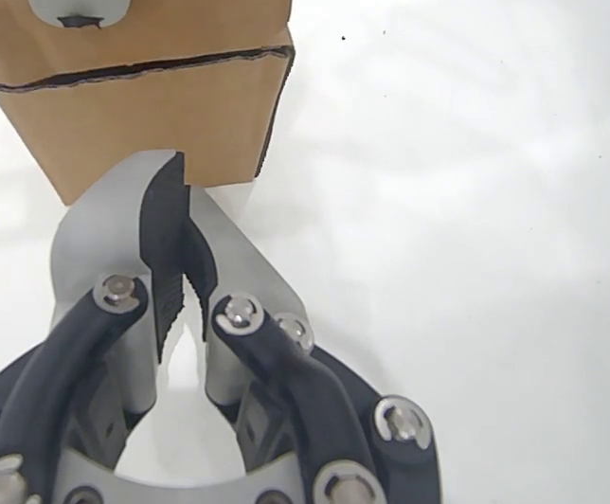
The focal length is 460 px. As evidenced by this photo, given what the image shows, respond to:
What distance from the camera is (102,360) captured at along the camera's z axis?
6.9 cm

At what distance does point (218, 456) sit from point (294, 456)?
100 millimetres

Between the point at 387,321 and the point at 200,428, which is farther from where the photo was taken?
the point at 387,321

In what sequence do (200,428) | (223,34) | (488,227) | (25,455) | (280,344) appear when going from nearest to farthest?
1. (25,455)
2. (280,344)
3. (223,34)
4. (200,428)
5. (488,227)

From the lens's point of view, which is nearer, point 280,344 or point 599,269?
point 280,344

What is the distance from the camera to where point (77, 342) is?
6.7cm

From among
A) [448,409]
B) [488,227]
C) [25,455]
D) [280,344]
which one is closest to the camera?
[25,455]

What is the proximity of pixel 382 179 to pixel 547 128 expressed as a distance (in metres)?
0.084

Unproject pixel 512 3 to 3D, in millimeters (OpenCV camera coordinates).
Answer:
(109, -130, 253)

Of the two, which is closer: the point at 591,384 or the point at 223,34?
the point at 223,34

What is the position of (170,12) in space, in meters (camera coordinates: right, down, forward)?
(-0.035, -0.067, 0.116)

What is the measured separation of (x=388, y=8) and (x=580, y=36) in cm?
9.8

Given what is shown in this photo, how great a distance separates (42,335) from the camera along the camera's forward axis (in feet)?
0.501

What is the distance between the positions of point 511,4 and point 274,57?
17.6cm

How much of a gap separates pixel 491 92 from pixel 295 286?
13.5cm

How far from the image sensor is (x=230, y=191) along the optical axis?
0.187m

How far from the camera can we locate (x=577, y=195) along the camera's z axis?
22.0 cm

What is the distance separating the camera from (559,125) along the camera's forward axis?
0.231 meters

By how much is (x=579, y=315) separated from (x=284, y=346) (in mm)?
161

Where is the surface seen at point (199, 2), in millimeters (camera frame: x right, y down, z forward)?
(-27, -69, 116)

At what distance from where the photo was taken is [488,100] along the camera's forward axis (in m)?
0.228

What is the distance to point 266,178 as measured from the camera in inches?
7.56

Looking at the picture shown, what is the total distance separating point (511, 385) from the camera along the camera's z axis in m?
0.187
